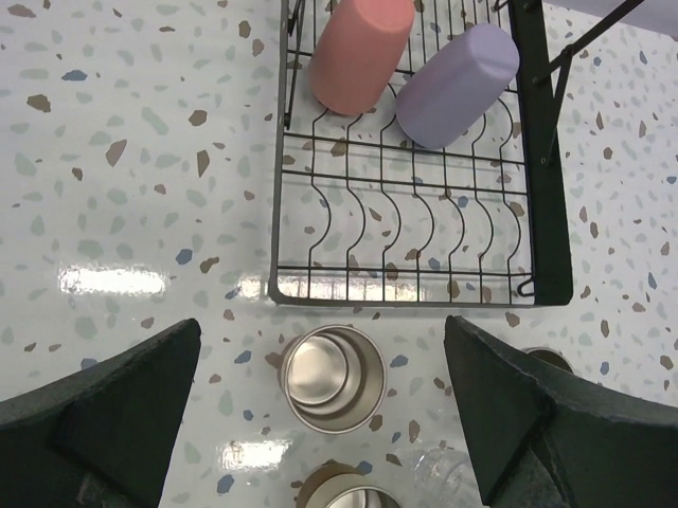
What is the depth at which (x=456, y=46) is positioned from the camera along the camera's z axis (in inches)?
13.45

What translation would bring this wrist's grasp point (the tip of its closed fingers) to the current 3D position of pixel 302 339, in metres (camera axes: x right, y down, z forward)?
(-0.023, 0.035, 0.150)

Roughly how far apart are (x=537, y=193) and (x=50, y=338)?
0.477 metres

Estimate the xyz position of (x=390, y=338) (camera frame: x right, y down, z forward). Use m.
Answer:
(0.044, 0.079, 0.405)

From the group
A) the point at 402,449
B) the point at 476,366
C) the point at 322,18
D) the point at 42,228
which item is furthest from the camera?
the point at 322,18

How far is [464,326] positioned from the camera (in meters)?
0.129

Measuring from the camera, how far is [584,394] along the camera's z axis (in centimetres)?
8.0

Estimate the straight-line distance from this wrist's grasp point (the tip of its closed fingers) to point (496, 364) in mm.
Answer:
66

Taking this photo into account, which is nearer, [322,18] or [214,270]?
[214,270]

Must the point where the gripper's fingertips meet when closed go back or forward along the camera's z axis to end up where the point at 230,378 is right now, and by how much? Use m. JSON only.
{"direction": "forward", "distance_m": 0.210}

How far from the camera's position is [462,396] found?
12.8cm

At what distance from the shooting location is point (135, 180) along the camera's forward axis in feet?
1.200

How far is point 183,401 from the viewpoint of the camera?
0.432ft

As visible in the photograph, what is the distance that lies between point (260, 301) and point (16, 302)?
7.52 inches

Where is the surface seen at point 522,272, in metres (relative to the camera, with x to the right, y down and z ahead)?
(0.199, 0.017, 0.462)

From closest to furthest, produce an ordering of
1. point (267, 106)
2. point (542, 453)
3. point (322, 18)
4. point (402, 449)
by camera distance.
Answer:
point (542, 453), point (402, 449), point (267, 106), point (322, 18)

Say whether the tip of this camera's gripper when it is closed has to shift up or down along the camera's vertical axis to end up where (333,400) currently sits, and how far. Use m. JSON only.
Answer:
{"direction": "down", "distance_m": 0.104}

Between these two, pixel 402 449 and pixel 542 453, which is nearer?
pixel 542 453

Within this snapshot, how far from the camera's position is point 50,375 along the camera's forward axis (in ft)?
1.055

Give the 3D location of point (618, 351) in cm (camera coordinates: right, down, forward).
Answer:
(32.0, 11.1, 48.0)

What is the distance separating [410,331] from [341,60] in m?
0.258

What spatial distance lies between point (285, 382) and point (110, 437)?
211 mm

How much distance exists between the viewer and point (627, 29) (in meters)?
0.591

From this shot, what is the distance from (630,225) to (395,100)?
34.9 cm

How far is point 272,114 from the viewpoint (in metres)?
0.414

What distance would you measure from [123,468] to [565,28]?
2.234 feet

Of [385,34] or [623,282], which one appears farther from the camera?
[623,282]
